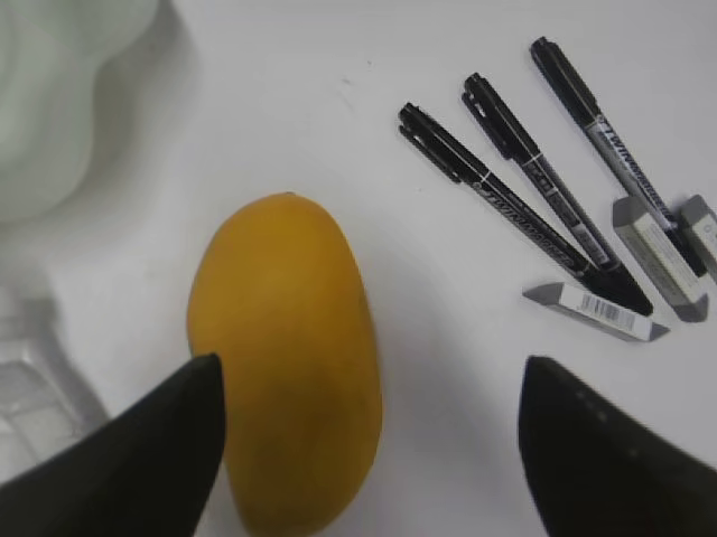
1. What forward distance along the gripper's pointing direction separates the fingertips from the mango @ (286, 358)? (in inches)
I'd say 2.2 in.
2. In which lateral direction, left or right, does the mango @ (286, 358) sit relative to the gripper?
It's left for the mango @ (286, 358).
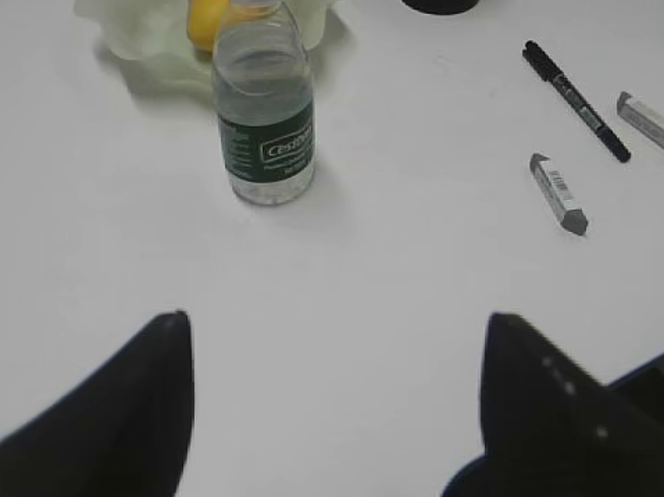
3. What forward distance along the gripper's pointing direction separates the fingertips from the bottle @ (267, 107)? (in inches)
I'd say 11.4 in.
4. In which lateral direction, left or right, does the bottle @ (267, 107) sit relative to the gripper?
It's left for the bottle @ (267, 107).
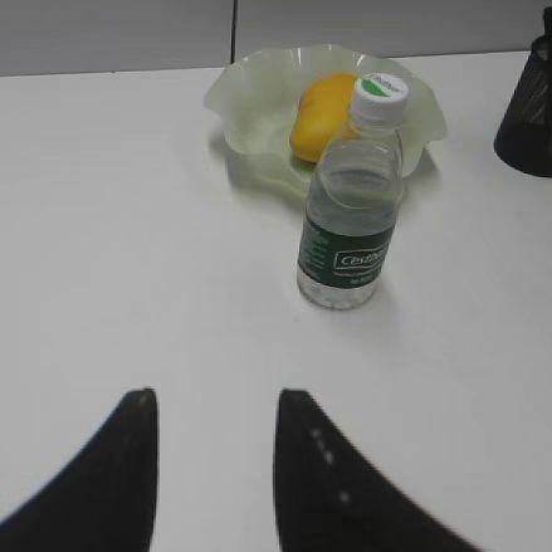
5. What forward distance along the gripper's pointing direction separates the fingertips from the bottle @ (346, 203)? (in inches)
I'd say 11.1 in.
6. In which lateral direction, left or right, does the bottle @ (346, 203) sit relative to the gripper?
It's right for the bottle @ (346, 203).
